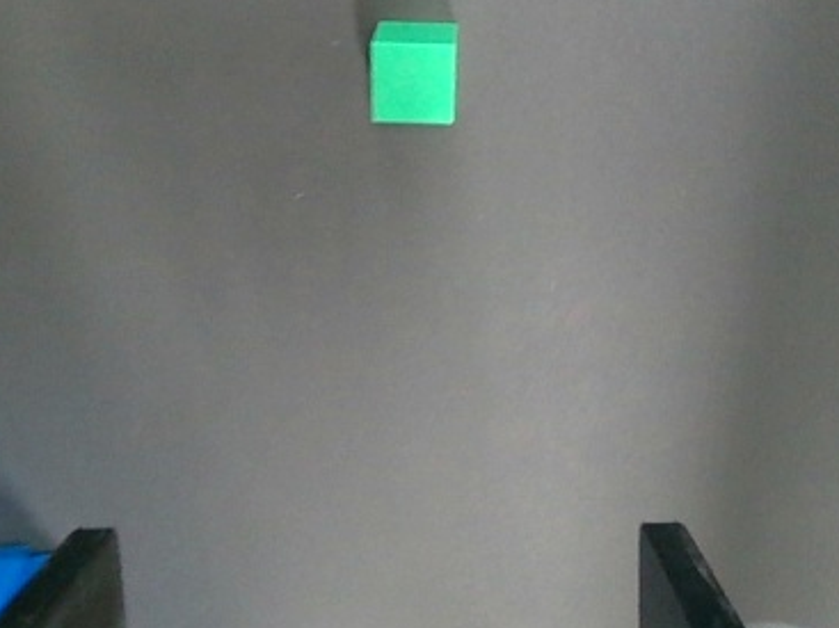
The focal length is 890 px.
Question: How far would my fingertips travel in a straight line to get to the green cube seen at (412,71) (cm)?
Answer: 24.8 centimetres

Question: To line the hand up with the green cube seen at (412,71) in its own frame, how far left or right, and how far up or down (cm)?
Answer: left 0.1 centimetres and up 11.8 centimetres

